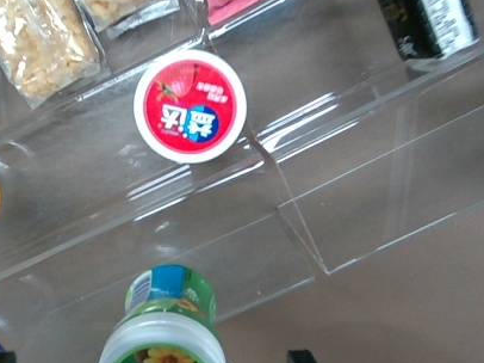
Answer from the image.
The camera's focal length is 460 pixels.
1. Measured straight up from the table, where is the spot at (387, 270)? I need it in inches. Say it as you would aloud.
zero inches
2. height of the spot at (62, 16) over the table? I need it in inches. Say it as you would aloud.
two inches
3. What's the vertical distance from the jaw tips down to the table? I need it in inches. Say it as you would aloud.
ten inches
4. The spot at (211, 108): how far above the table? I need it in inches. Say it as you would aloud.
seven inches
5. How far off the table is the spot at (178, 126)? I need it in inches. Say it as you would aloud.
seven inches
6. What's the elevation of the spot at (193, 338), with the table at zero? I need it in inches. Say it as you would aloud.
nine inches
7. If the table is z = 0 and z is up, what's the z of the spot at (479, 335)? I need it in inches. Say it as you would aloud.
zero inches
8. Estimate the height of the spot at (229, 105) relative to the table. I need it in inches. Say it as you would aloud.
seven inches
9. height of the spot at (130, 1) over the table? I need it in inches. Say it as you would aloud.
two inches
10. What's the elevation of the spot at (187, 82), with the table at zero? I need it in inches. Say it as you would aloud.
seven inches
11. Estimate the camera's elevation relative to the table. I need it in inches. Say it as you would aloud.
sixteen inches
